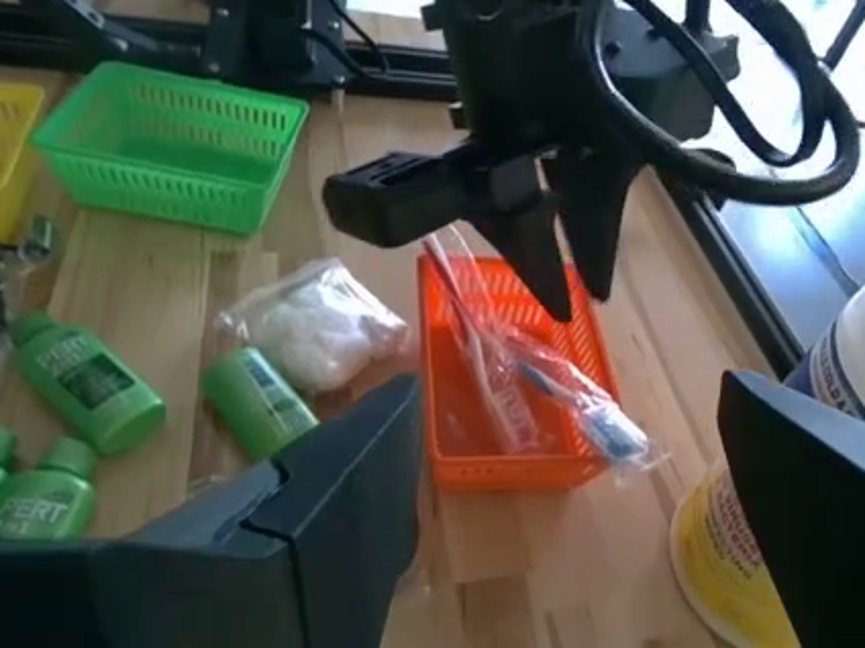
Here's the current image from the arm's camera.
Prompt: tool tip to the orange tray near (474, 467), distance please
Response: 10 inches

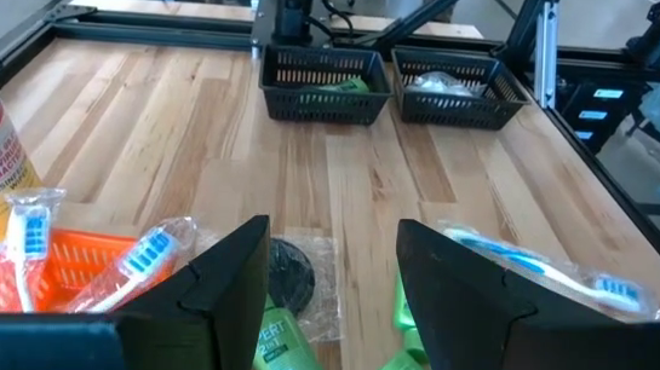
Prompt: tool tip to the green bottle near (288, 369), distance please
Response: 7 inches

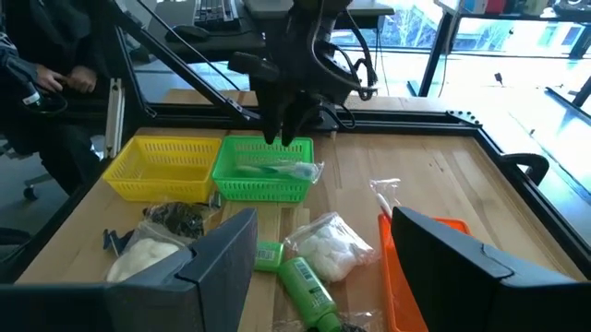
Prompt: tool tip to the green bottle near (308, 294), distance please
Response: 10 inches

